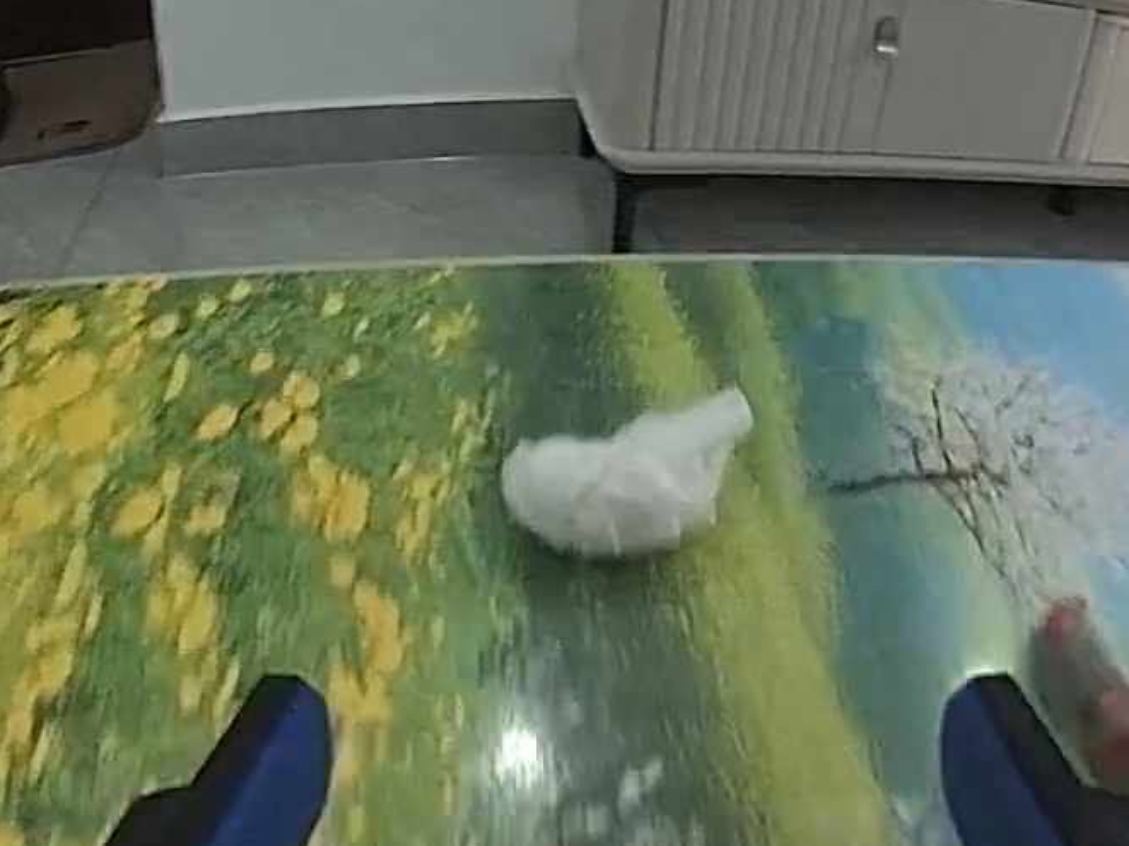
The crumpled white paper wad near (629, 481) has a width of 1.4 inches.
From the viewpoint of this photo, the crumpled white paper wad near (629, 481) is 10.4 inches away.
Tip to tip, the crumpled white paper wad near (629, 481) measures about 2.3 inches.
